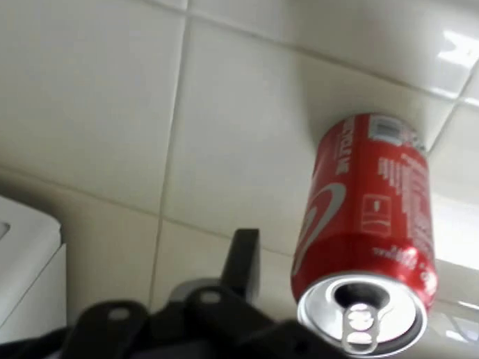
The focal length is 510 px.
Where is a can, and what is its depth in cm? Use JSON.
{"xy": [362, 276], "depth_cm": 20.2}
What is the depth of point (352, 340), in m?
0.221
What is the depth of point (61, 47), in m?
0.293
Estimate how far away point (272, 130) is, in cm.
30.9
